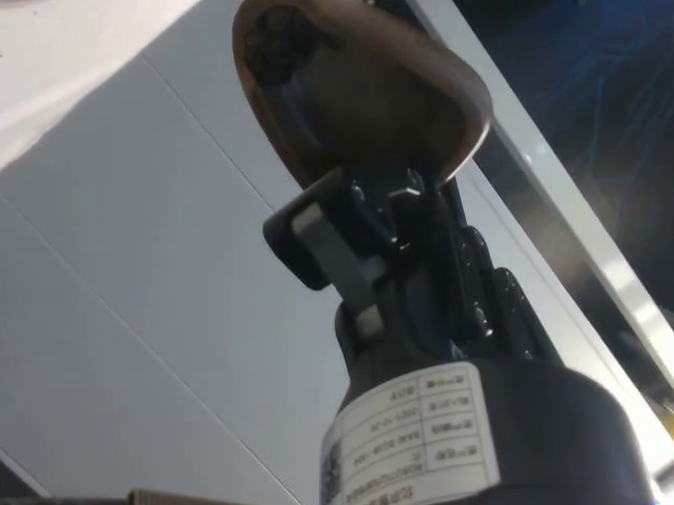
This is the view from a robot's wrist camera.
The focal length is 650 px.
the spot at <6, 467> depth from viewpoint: 141.9 centimeters
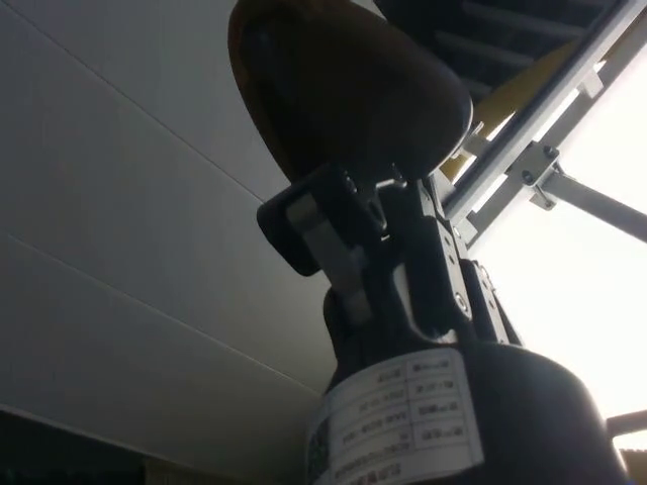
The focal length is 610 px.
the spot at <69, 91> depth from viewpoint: 125.6 centimeters
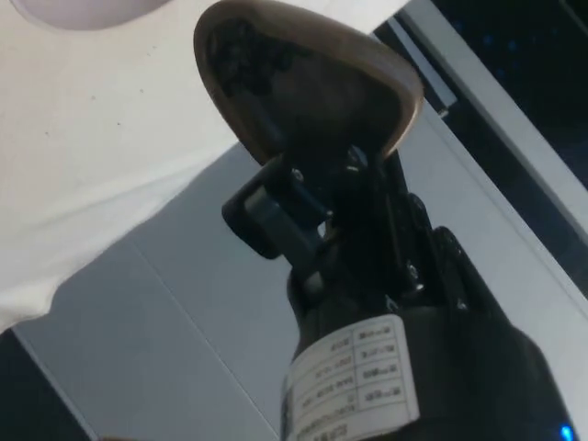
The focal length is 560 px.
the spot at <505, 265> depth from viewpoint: 142.0 centimeters
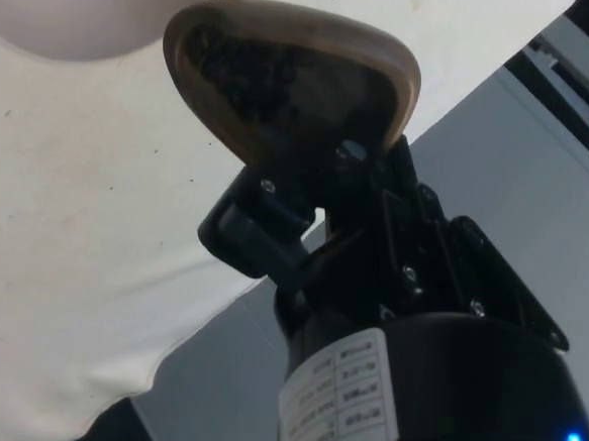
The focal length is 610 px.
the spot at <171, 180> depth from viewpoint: 51.0 centimeters
